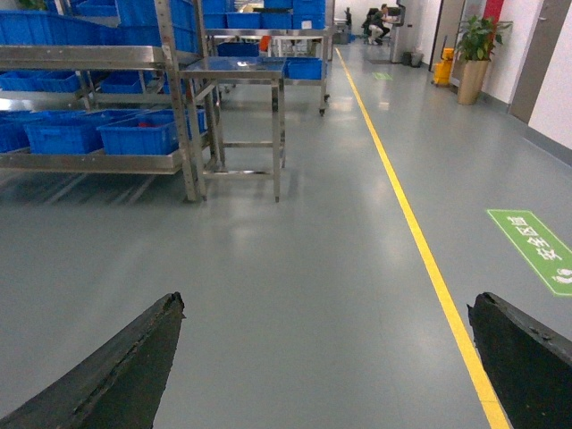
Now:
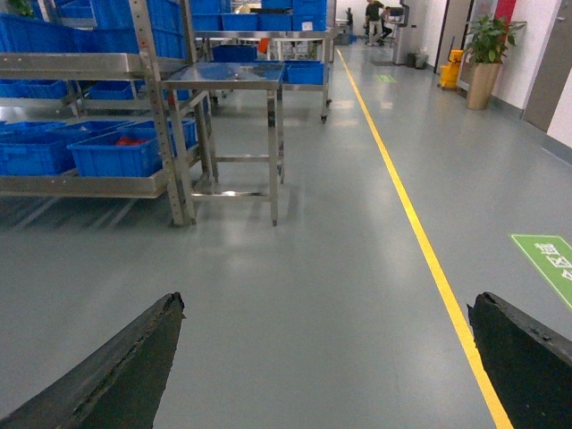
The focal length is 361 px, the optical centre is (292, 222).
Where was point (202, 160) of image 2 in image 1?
[210, 146]
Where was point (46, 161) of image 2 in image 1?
[77, 141]
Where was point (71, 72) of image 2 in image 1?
[104, 62]
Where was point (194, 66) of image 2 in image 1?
[205, 59]
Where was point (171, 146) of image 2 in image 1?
[186, 129]
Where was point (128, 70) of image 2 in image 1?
[152, 60]
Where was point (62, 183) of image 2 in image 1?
[91, 161]
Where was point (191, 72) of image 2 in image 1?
[203, 65]
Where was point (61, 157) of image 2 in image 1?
[89, 138]
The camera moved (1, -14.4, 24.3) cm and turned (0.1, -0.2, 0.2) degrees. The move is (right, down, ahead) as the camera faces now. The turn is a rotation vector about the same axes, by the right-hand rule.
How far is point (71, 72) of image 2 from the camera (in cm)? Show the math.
Same point in image 1: (104, 62)
Lens distortion: small
Without the rotation = (104, 62) rotated by (-0.1, 0.2, -0.2) degrees = (105, 64)
Disparity in x = 105 - 71 = 34 px
Pixels from centre = 105 - 292 = -187 px
Depth = (focal length × move right - pixels from centre × move ahead) / disparity = (361 × 1 - (-187) × 24.3) / 34 = (361 - (-4544.1)) / 34 = 4905.1 / 34 = 144.3 cm
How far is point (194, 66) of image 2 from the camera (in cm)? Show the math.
Same point in image 1: (205, 59)
Lens distortion: small
Without the rotation = (205, 59) rotated by (-0.1, 0.2, -0.2) degrees = (206, 60)
Disparity in x = 206 - 194 = 12 px
Pixels from centre = 206 - 292 = -86 px
Depth = (focal length × move right - pixels from centre × move ahead) / disparity = (361 × 1 - (-86) × 24.3) / 12 = (361 - (-2089.8)) / 12 = 2450.8 / 12 = 204.2 cm
